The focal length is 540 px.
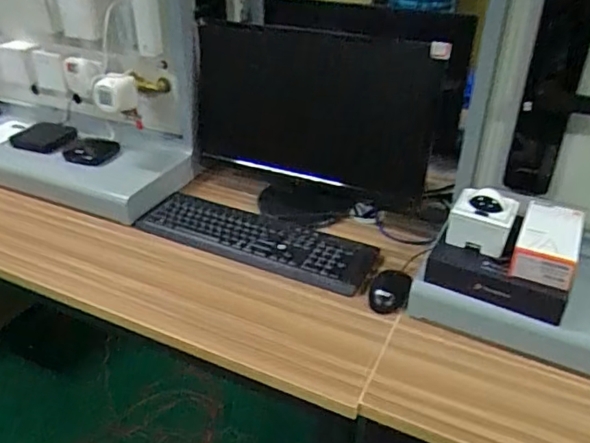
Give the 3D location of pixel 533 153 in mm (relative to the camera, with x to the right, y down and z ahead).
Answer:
(469, -134, 1071)

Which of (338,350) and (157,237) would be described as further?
(157,237)

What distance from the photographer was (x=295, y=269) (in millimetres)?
980

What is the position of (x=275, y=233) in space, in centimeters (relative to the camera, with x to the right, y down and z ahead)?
(-3.7, 2.3, 105.0)

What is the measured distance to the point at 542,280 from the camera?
79.4cm

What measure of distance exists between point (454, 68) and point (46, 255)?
868 mm

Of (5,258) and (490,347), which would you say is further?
(5,258)

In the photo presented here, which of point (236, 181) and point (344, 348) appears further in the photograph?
point (236, 181)

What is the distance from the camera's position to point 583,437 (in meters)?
0.719

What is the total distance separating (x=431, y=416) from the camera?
749 mm

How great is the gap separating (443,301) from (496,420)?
0.192 meters

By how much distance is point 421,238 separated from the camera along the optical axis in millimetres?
1122

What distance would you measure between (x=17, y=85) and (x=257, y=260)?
2.915 ft

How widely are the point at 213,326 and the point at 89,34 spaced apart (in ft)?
2.450

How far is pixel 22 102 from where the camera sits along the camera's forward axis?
1.447 m

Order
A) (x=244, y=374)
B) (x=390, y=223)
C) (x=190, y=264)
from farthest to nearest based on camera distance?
(x=390, y=223) > (x=190, y=264) > (x=244, y=374)

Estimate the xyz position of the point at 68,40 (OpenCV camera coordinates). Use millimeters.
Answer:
(-522, -417, 1239)

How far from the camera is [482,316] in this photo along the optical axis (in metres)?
0.844

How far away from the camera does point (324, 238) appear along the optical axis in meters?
1.052

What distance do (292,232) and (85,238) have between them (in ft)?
1.382

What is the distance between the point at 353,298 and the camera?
936mm

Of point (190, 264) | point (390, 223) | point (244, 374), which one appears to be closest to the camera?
point (244, 374)

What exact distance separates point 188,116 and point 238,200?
0.227 meters
